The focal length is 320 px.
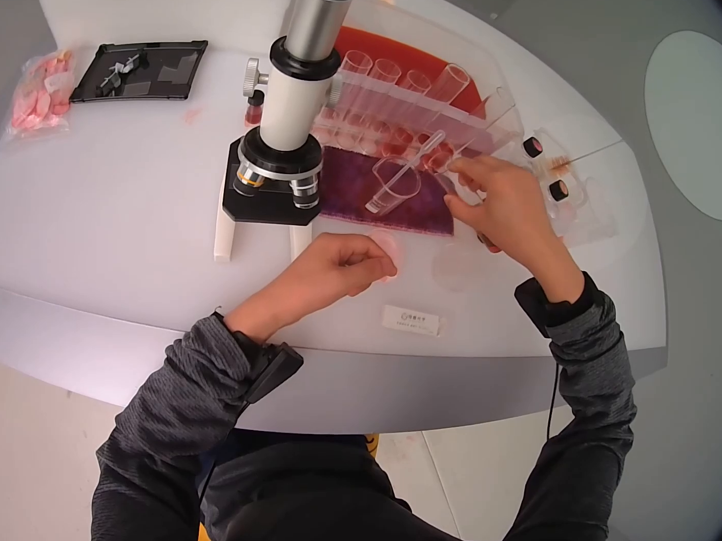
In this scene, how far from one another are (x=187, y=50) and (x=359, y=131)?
1.012 feet

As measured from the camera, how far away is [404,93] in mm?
326

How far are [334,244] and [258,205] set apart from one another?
77 mm

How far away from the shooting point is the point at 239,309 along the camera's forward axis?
0.862ft

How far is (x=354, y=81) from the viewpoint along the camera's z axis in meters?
0.306

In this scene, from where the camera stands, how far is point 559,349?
0.279 m

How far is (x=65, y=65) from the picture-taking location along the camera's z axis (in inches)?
9.65

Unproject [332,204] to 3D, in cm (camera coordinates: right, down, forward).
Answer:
(-3.4, -8.2, 38.9)

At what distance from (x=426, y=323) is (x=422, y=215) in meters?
0.149

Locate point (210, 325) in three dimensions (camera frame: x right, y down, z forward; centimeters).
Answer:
(-12.9, 4.9, 24.9)

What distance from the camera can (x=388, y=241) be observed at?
410mm

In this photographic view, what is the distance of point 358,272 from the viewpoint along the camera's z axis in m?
0.276

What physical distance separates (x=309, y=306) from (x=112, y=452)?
0.757 feet

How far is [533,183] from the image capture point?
0.277 meters

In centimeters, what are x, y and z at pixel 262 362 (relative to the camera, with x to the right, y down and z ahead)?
(-9.2, 8.8, 27.9)

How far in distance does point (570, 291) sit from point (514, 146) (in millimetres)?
271

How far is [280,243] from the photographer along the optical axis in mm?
357
